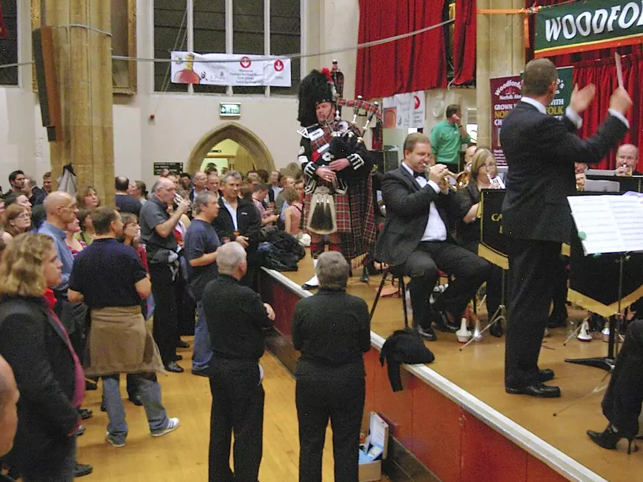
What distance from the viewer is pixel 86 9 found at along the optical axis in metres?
9.95

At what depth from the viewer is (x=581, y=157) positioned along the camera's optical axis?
3494 mm

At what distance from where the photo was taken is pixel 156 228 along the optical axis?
6791 millimetres

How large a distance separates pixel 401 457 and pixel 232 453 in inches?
47.1

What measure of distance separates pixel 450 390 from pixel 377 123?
3.72 meters

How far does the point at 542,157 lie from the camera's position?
366 cm

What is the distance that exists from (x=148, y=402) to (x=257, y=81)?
1041 centimetres

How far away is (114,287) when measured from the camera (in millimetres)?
4969

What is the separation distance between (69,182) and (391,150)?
4581mm

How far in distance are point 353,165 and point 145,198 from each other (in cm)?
736

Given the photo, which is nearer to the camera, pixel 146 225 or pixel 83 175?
pixel 146 225

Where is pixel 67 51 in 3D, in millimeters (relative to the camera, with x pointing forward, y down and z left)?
(9959, -2507, 3349)

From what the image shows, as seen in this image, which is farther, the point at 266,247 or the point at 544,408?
the point at 266,247

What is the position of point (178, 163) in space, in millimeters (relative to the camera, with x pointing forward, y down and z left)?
(14615, -1502, 2776)

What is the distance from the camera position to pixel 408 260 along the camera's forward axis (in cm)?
539

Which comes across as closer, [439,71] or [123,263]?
[123,263]

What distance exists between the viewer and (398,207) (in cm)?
538

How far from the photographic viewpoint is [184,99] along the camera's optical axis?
1469 centimetres

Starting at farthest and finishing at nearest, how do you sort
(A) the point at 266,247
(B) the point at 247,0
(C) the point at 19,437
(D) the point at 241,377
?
(B) the point at 247,0 > (A) the point at 266,247 > (D) the point at 241,377 > (C) the point at 19,437

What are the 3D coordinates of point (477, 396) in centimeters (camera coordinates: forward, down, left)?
(402, 83, -84)

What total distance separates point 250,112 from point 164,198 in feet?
27.6

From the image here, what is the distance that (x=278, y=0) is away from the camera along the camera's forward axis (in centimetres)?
1530

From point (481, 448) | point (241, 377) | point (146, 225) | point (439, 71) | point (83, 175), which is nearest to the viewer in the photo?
point (481, 448)
